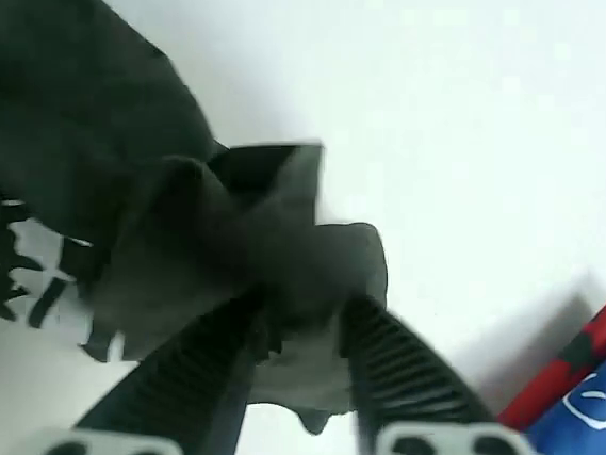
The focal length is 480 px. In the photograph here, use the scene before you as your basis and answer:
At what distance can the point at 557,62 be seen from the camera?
26.1 centimetres

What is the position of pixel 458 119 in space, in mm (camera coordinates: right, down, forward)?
(83, -57, 259)

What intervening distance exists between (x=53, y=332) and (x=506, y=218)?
24.6 cm

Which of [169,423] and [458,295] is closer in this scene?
[169,423]

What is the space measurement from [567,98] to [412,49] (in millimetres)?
89

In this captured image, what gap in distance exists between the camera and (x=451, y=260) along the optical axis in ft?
0.875

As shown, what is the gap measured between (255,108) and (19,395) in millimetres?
194

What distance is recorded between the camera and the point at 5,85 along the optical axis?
209 mm

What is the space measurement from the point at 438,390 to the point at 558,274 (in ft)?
0.707

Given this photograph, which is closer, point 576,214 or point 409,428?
point 409,428

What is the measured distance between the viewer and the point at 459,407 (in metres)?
0.087

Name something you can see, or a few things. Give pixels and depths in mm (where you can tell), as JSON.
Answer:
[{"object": "blue shirt", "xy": [598, 411], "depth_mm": 228}, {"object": "black shirt", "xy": [256, 231]}]

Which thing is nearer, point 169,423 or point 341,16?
point 169,423

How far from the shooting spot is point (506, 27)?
257 millimetres

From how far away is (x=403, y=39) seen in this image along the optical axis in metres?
0.252

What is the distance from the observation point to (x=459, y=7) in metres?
0.253

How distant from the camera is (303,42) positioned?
0.813ft

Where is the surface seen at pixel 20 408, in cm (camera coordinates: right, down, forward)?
(-14.8, 9.5, 25.1)
